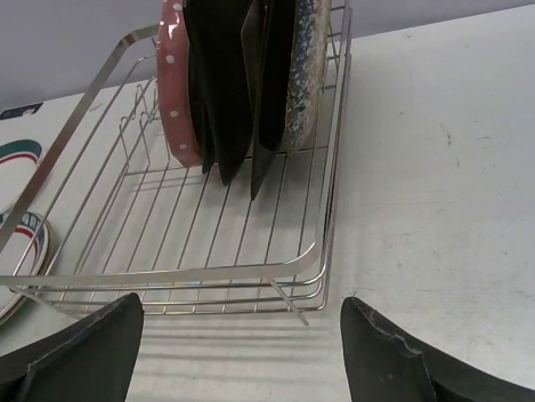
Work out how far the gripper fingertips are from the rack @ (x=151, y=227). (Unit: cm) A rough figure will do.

39 centimetres away.

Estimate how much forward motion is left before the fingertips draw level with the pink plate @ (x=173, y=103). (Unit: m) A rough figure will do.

Something like 0.29 metres.

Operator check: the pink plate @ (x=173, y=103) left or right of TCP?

Looks like left.

